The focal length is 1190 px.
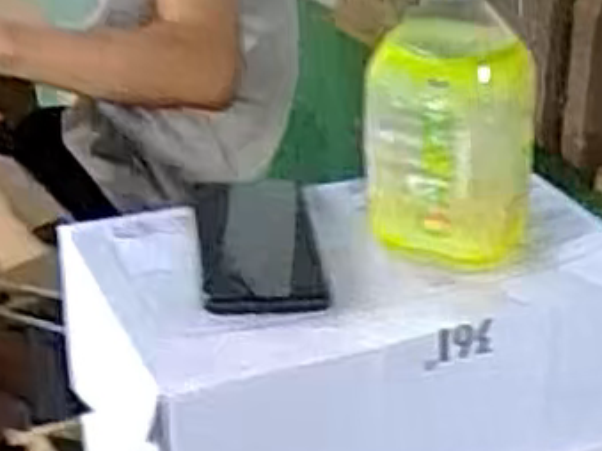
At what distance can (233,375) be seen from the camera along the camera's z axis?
2.139 ft

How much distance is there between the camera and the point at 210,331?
2.272 feet

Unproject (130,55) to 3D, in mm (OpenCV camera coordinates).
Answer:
(-154, -155, 1137)

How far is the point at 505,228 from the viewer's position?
0.735m

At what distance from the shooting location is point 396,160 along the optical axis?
0.749 m

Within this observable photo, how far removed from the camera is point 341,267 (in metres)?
0.814

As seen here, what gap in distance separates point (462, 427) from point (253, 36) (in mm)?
756

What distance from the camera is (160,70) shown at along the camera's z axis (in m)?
1.155

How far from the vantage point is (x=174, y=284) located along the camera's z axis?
0.753 meters

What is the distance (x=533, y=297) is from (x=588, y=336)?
1.77 inches

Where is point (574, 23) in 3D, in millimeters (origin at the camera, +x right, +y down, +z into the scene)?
(537, -399, 2318)

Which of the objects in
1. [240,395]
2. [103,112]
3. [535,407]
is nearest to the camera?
[240,395]

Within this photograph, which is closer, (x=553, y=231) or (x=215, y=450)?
(x=215, y=450)

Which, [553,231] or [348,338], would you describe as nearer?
[348,338]

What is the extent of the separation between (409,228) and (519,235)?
2.87 inches

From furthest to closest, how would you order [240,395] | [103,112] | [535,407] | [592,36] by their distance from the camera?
1. [592,36]
2. [103,112]
3. [535,407]
4. [240,395]

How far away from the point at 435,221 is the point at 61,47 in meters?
0.552

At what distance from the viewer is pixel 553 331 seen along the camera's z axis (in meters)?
0.717

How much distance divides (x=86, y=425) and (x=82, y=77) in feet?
1.486

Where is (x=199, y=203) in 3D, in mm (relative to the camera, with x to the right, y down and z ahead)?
(-66, -14, 810)

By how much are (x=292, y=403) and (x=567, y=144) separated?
6.550ft

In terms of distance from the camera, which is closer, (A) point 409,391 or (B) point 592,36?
(A) point 409,391

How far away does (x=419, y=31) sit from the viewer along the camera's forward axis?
763 millimetres
